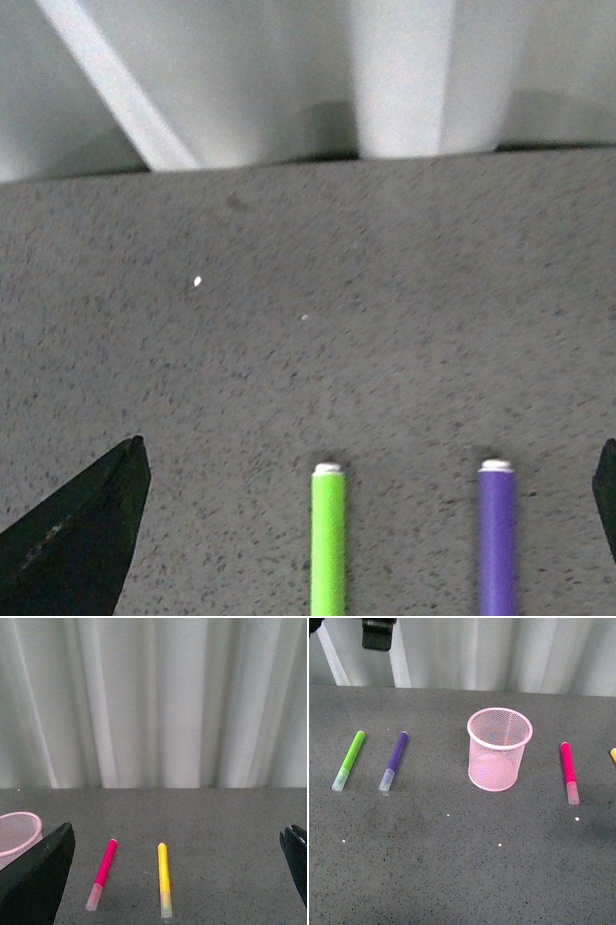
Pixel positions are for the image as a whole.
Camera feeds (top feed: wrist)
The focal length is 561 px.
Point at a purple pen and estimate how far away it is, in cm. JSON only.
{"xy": [497, 562], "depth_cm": 24.6}
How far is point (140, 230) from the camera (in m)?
0.344
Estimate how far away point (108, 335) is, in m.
0.323
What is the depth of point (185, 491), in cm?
28.6
